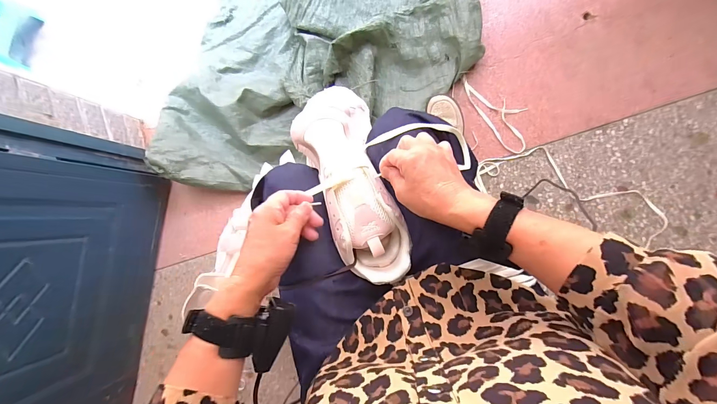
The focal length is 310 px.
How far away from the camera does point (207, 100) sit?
89.4 cm

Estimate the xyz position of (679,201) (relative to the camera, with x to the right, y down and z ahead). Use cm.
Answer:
(78.7, -0.1, 76.3)

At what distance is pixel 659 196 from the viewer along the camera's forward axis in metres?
0.772

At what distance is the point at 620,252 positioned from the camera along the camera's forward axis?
227 mm

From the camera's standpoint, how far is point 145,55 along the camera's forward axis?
1.622 meters

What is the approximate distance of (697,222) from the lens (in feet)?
2.484

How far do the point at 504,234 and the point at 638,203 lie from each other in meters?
0.767

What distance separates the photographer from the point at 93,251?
799 mm

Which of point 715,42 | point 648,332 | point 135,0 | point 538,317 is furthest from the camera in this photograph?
point 135,0

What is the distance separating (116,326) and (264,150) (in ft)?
2.107

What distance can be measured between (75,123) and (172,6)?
1238mm

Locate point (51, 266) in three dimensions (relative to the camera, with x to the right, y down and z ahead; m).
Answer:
(-0.695, 0.146, 0.707)

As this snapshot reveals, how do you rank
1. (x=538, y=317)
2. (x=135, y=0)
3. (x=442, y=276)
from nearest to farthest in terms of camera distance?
(x=538, y=317) < (x=442, y=276) < (x=135, y=0)

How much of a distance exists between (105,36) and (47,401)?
1540 mm

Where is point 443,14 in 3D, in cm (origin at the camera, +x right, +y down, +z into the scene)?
(22.5, -49.2, 81.9)

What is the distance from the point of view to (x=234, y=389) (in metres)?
0.279

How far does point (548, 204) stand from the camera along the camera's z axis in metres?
0.813

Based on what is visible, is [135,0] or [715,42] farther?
[135,0]

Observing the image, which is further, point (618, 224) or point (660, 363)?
point (618, 224)

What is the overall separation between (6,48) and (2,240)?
41.10 inches

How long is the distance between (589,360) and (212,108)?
3.210 feet

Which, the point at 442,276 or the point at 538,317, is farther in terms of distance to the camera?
the point at 442,276

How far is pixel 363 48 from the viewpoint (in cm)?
85.0
